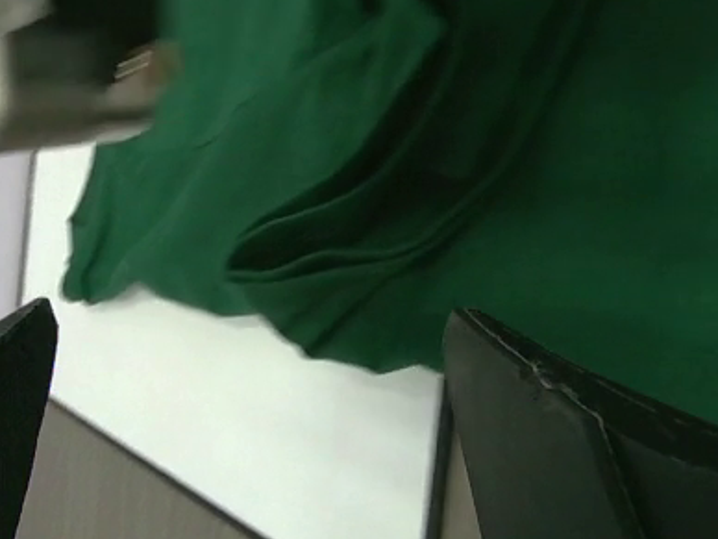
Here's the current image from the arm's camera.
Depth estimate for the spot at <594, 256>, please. The depth of the spot at <594, 256> is 8.4in.
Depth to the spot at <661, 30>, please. Judging by eye, the spot at <661, 30> is 8.1in from the camera.
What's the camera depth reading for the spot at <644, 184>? The z-distance from the camera to the spot at <644, 184> is 8.1in.
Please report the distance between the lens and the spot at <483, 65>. The distance from the camera to the spot at <483, 65> is 9.3in.
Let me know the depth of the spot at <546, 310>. The image puts the spot at <546, 310> at a depth of 8.7in.
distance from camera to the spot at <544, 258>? The camera is separated from the spot at <544, 258> by 8.8in.
